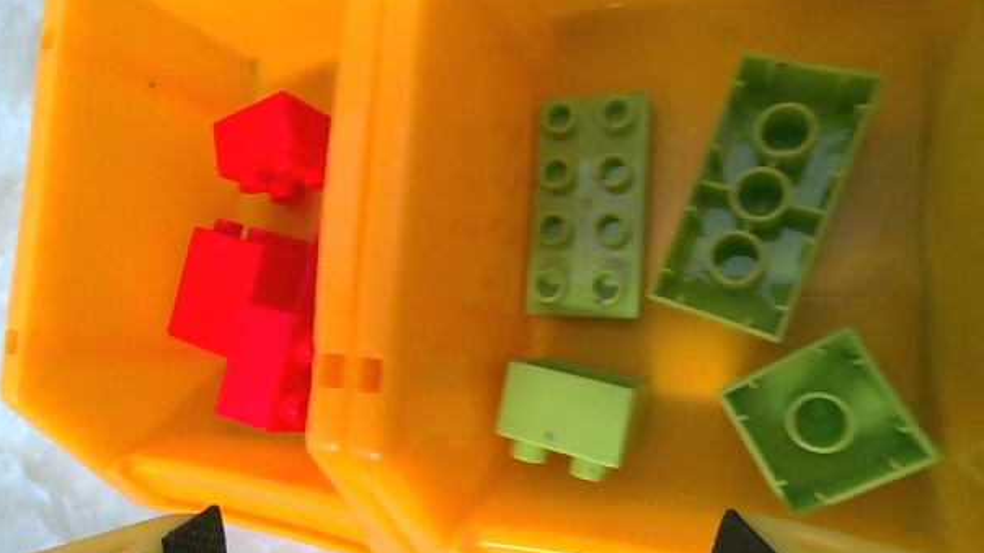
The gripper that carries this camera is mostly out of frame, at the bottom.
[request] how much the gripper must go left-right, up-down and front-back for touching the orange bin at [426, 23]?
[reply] Reaching the orange bin at [426, 23] means the fingers travel 0.3in to the left, 2.6in up and 3.1in forward.
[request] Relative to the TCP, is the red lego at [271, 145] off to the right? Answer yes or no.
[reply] No.
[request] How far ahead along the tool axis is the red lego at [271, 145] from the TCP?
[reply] The approach-axis offset between the TCP and the red lego at [271, 145] is 5.5in.
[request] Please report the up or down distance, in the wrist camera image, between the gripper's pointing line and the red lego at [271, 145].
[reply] For the arm to point straight at the red lego at [271, 145], its up/down shift in the gripper's own frame is 1.1in up.
